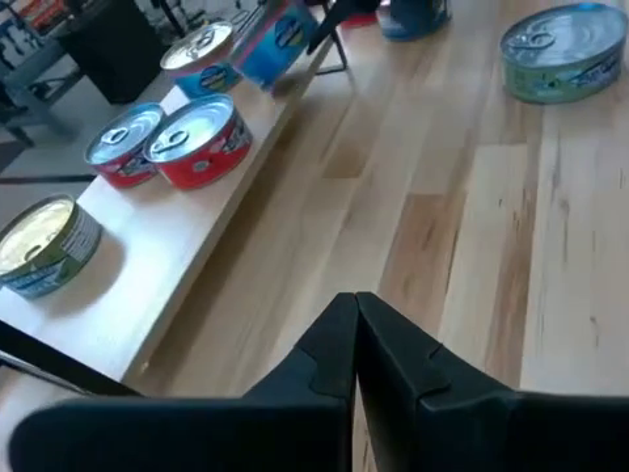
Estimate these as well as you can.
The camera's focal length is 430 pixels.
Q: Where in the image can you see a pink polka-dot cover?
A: I don't see a pink polka-dot cover.
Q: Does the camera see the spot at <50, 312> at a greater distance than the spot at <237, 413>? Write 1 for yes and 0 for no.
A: 1
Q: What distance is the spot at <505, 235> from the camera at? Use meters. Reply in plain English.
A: The spot at <505, 235> sits about 0.263 meters away.
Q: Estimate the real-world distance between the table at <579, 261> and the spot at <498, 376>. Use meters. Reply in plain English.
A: About 0.082 meters, straight-line.
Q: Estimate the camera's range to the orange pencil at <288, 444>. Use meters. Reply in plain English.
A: I can't see the orange pencil here.
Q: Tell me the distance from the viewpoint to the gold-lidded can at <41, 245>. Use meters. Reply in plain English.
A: About 0.318 meters.
